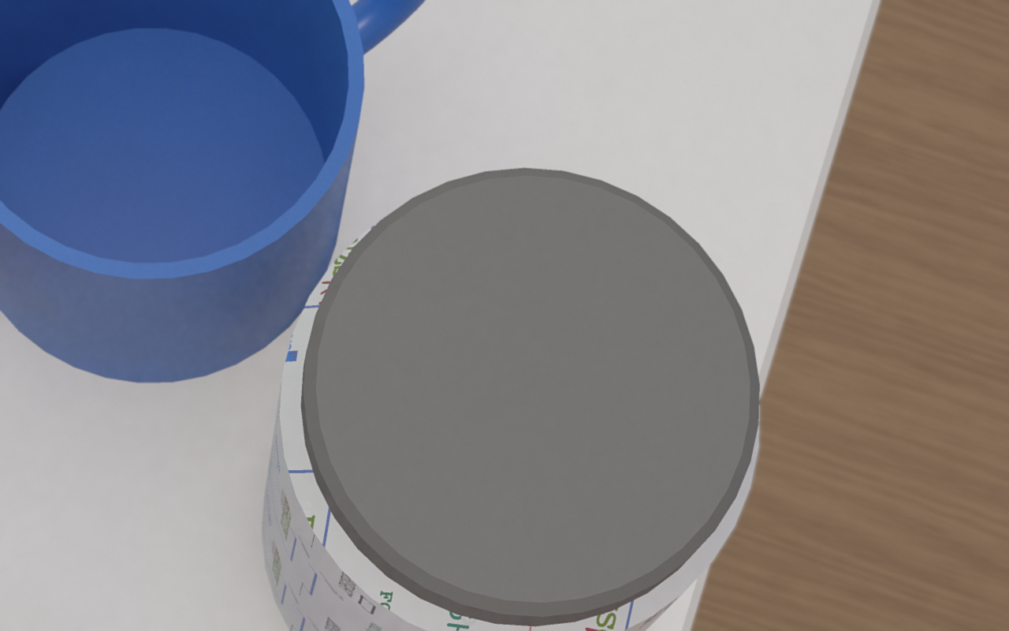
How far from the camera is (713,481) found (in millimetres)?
518

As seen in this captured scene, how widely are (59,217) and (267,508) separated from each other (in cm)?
9.1

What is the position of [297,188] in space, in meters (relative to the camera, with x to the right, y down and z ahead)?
(-0.044, -0.027, 0.666)

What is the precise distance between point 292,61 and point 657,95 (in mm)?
84

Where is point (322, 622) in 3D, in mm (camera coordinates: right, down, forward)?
(-34, 58, 589)

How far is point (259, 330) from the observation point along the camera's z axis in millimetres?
642

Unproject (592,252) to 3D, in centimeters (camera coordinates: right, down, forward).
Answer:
(1.5, -1.1, 52.5)

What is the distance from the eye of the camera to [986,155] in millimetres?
1479

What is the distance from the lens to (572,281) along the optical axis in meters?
0.523

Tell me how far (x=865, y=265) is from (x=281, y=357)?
0.827 m

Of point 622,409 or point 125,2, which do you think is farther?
point 125,2

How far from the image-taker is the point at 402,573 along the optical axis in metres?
0.511

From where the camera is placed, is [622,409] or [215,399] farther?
[215,399]

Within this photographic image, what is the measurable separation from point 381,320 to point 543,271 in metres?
0.029

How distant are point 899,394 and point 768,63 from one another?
77.3cm

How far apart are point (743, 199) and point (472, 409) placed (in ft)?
0.586

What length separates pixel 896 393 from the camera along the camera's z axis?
4.744 ft

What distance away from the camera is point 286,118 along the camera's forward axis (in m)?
0.670

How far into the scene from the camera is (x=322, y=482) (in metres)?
0.517

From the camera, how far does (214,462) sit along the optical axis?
65.4 cm
